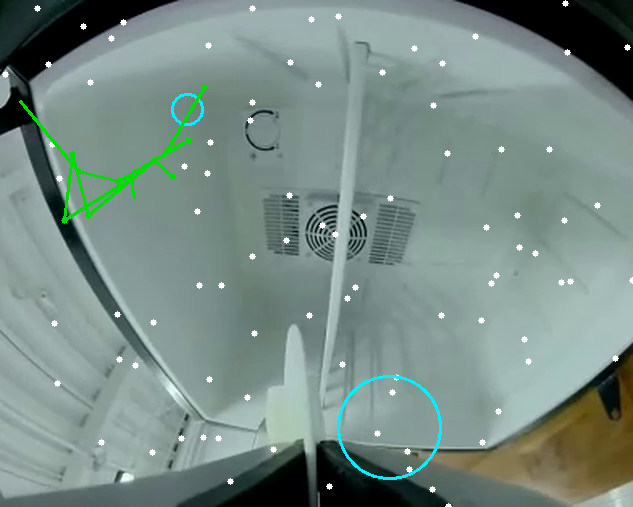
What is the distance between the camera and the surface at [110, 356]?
7.0 feet
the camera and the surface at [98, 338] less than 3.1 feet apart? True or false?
false
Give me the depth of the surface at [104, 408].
5.7 feet
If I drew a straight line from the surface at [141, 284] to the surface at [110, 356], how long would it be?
10.1 feet
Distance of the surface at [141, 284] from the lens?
0.9 feet
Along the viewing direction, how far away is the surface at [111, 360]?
7.1 feet
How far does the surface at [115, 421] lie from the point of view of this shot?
6.5 feet
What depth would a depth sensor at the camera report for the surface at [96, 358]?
6.4 feet
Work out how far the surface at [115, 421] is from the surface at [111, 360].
2.7 feet
